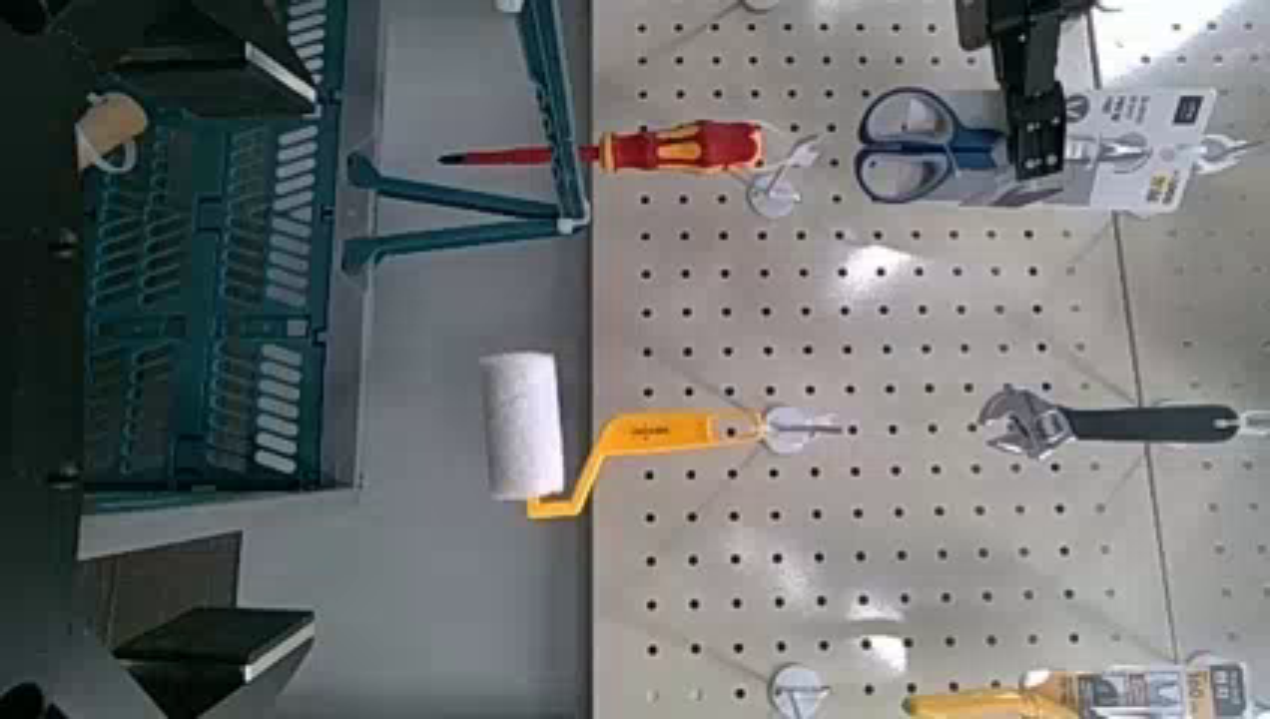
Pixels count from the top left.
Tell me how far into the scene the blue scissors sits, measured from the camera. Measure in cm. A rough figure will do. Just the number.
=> 41
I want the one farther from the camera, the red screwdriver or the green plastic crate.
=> red screwdriver
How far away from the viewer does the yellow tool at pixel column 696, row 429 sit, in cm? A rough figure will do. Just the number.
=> 38
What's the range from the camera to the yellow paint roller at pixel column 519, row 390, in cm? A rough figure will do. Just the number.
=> 36
